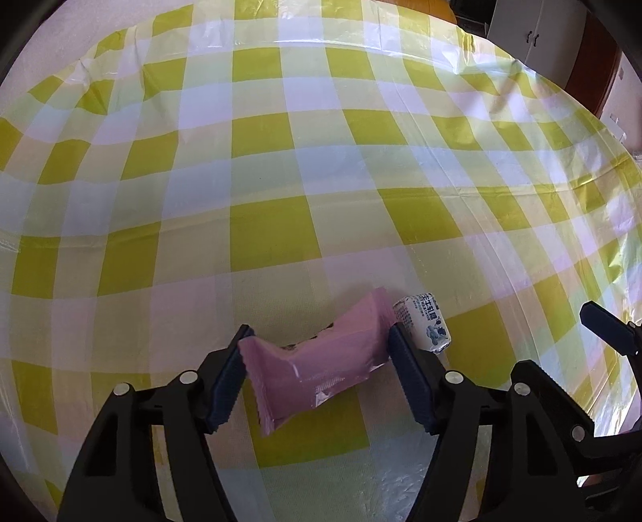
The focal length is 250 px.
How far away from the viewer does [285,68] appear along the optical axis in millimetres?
214

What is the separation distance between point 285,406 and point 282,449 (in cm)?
3.5

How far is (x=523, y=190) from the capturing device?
21.1 cm

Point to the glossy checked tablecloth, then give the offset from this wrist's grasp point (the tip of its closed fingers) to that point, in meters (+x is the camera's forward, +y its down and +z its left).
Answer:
[321, 168], offset (0.061, -0.115, 0.000)

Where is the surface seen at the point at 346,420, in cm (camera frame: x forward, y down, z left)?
(10.7, 7.7, -1.2)

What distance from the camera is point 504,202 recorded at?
20.0cm

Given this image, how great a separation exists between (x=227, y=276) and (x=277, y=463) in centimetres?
11.0

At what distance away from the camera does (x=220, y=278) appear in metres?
0.141

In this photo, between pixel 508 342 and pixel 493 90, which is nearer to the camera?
pixel 508 342

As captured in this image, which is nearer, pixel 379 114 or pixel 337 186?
pixel 337 186

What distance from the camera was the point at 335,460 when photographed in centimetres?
9.5

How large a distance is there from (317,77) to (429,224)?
209mm

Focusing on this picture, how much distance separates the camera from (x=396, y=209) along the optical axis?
0.588 ft

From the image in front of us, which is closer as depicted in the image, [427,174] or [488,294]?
[488,294]

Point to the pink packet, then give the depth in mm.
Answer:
(317,361), 94 mm

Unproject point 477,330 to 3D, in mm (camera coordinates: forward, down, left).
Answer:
(134, 41, -101)

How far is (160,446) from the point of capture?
0.087 meters

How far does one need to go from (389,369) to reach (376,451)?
0.046m

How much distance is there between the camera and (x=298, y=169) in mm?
189
